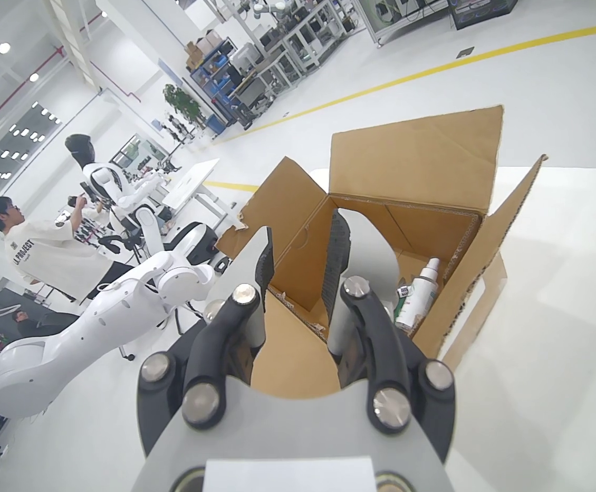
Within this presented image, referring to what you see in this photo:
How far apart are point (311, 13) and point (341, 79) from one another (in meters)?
2.09

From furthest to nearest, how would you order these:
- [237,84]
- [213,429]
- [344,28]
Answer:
[237,84] → [344,28] → [213,429]

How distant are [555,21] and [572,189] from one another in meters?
2.24

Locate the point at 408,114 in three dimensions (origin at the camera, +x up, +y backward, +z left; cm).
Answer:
(105.0, -191.1, -87.4)

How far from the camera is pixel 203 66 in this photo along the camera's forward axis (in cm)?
560.2

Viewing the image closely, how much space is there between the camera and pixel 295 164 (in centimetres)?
49.4

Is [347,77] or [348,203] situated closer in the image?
[348,203]

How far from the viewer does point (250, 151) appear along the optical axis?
4.11 meters

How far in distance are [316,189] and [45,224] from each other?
218.8 centimetres

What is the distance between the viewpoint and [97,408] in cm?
225.6

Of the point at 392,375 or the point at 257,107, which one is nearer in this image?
the point at 392,375

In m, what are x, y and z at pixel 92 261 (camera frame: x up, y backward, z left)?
(-0.120, -1.865, 1.548)

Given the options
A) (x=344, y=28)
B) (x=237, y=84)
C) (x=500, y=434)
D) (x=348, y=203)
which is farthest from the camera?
(x=237, y=84)

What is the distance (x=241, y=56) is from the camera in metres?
5.18

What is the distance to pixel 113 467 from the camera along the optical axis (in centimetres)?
163.2

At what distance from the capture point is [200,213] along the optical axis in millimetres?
3592

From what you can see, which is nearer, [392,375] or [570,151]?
[392,375]

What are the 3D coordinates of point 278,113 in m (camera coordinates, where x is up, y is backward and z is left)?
(2.378, -4.403, 0.389)

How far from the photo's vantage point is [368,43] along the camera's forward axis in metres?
3.56

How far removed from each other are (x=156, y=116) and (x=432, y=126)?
317.56 inches

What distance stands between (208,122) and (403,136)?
697.5cm

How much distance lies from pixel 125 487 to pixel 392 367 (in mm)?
2255

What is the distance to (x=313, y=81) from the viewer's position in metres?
4.25
